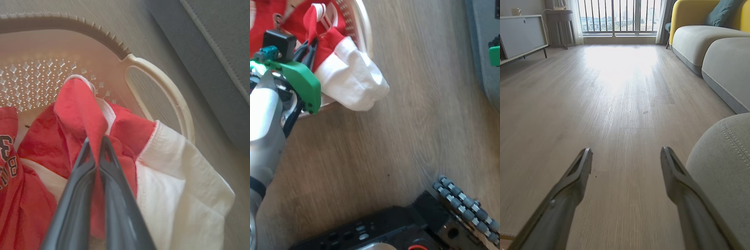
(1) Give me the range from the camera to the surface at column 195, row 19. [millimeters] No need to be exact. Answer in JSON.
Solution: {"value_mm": 319}
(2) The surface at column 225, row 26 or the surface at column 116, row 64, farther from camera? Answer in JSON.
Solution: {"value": "surface at column 225, row 26"}
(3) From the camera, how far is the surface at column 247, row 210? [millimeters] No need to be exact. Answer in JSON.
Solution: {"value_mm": 470}
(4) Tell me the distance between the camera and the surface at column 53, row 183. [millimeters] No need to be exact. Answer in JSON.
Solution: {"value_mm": 192}
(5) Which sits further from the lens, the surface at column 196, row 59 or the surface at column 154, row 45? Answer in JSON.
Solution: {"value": "surface at column 154, row 45"}
